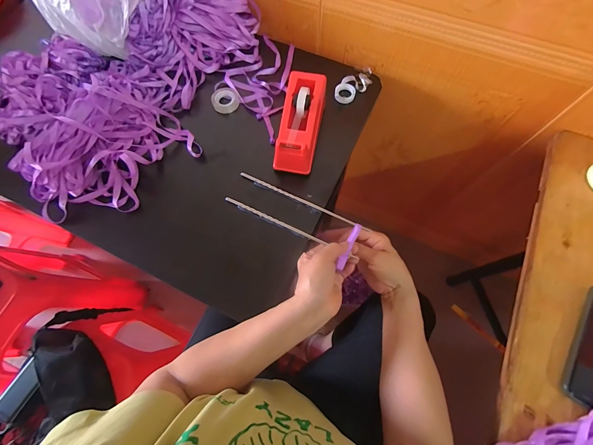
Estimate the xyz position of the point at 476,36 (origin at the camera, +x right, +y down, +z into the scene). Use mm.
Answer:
(282, -291, 445)

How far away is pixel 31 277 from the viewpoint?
0.765 metres

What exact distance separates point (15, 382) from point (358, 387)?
705 mm

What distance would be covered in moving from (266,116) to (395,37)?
10.63 inches

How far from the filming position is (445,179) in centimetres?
80.3

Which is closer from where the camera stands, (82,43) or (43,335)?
(82,43)

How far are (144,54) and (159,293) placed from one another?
987mm

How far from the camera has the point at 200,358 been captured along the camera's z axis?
1.178ft

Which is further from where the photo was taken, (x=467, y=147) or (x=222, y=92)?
(x=467, y=147)

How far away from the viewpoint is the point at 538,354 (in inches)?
15.36

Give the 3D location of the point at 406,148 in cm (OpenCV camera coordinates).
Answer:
(28.7, -19.4, 74.3)

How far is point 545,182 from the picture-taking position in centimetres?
48.1

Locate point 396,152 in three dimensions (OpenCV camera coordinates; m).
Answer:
(0.271, -0.190, 0.770)

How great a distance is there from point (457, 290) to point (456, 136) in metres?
0.723

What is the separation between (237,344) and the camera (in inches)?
14.16

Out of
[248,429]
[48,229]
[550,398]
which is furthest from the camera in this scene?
[48,229]

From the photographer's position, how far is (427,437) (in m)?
0.330

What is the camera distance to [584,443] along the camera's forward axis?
33.3 cm

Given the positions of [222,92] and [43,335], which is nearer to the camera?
[222,92]

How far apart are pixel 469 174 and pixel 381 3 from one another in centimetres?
48.4

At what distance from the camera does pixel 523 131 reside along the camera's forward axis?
561 mm

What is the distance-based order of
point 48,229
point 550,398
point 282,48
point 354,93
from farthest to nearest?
point 48,229, point 282,48, point 354,93, point 550,398

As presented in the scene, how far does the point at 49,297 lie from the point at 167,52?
2.563 ft
